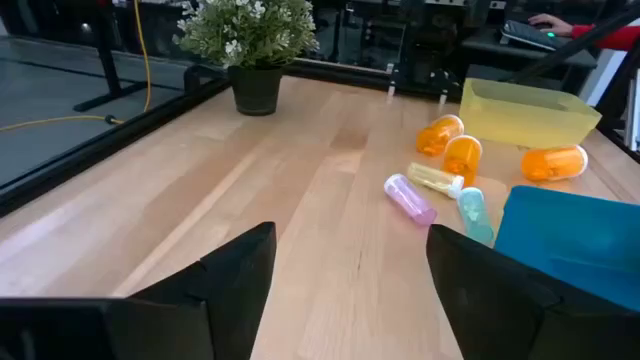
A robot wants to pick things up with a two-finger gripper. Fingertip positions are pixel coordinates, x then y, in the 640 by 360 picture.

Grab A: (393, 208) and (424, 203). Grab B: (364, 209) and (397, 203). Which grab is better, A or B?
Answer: A

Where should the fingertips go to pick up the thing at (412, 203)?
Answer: [[372, 199], [418, 188]]

